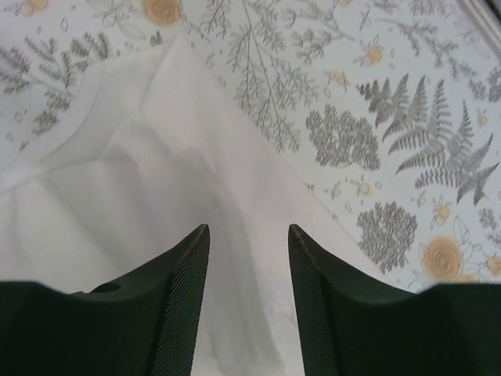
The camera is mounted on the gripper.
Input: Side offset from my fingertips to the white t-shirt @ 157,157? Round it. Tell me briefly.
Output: Around 7 cm left.
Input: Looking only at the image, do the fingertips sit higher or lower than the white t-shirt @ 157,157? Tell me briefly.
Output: In the image, the fingertips appear lower than the white t-shirt @ 157,157.
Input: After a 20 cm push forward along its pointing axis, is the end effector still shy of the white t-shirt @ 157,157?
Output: Nope
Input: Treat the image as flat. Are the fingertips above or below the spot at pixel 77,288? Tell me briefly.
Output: The fingertips appear above the spot at pixel 77,288 in the image.
